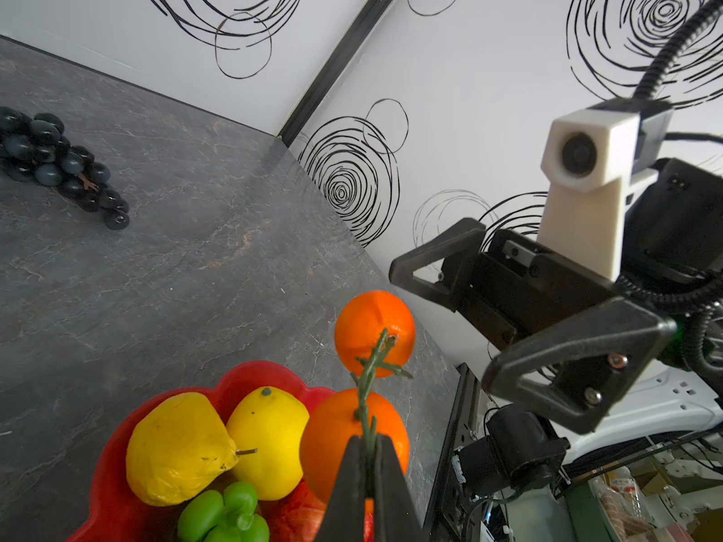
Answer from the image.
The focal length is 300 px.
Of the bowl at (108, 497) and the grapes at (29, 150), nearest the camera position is the bowl.
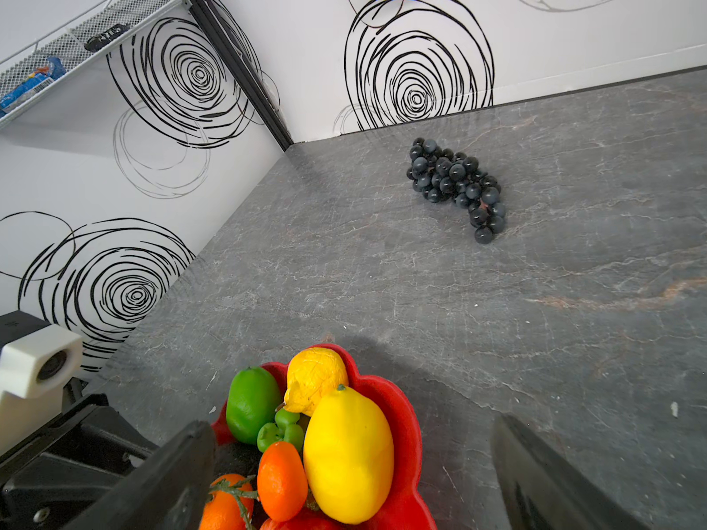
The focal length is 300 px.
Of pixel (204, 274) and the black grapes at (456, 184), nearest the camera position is the black grapes at (456, 184).
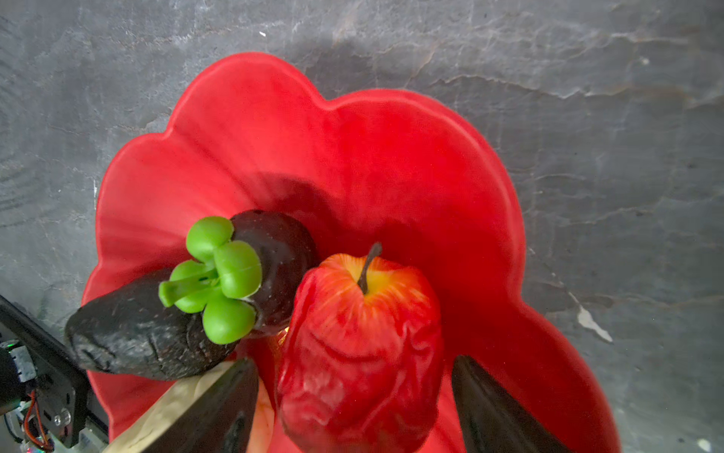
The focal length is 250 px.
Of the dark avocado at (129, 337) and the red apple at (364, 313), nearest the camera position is the red apple.
